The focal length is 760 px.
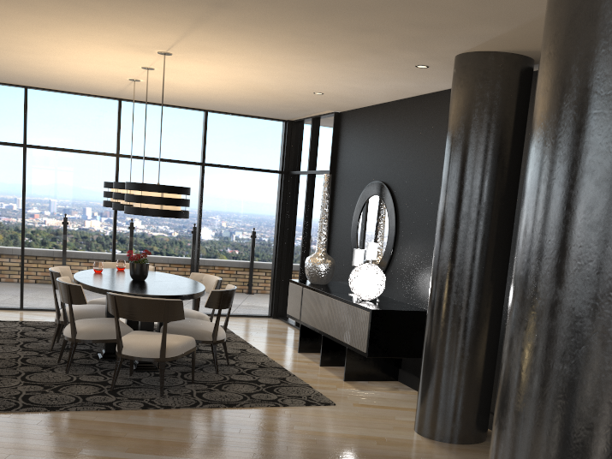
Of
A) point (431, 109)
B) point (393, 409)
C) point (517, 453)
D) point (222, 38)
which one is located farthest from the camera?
point (431, 109)

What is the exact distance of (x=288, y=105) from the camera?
908cm

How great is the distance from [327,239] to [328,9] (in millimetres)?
4087

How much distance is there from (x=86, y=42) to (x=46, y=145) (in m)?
3.67

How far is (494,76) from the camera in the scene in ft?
17.2

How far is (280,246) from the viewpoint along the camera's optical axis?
1062 centimetres

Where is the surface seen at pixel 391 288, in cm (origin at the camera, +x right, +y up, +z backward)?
(86, -59, -760)

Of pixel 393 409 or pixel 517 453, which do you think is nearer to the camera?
pixel 517 453

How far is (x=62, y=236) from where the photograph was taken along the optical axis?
9766 mm

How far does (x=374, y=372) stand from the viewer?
7.16 m

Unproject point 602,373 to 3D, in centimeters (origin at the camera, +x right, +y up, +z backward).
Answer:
(53, -26, -132)

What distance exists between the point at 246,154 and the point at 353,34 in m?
5.47

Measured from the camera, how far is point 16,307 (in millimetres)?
9608

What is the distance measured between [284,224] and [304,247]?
2.60ft

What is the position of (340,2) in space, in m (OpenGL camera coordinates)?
(0.19, 1.25, -4.40)

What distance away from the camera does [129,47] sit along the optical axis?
6372mm

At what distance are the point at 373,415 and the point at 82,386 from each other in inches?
93.0

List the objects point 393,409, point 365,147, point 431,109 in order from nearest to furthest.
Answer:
point 393,409 → point 431,109 → point 365,147

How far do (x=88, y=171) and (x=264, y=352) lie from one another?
3508 mm

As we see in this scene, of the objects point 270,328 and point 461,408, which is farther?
point 270,328

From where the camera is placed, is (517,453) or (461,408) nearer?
(517,453)

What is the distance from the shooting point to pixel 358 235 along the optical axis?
8.41 meters

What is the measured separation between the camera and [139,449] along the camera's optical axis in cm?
468
